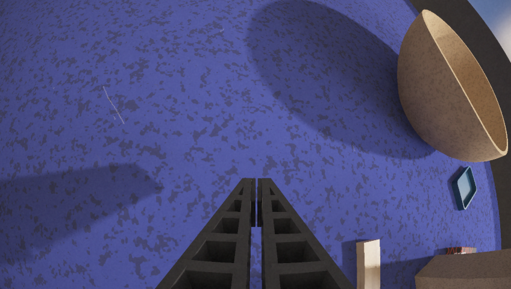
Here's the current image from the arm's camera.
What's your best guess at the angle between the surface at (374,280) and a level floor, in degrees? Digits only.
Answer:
0
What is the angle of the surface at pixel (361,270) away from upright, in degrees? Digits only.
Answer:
0
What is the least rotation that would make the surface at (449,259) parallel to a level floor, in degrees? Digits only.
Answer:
90
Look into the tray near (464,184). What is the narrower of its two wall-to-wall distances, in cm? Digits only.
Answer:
3.8
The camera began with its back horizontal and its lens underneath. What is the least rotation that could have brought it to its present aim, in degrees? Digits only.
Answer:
25
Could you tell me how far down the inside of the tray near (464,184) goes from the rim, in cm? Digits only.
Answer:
0.8
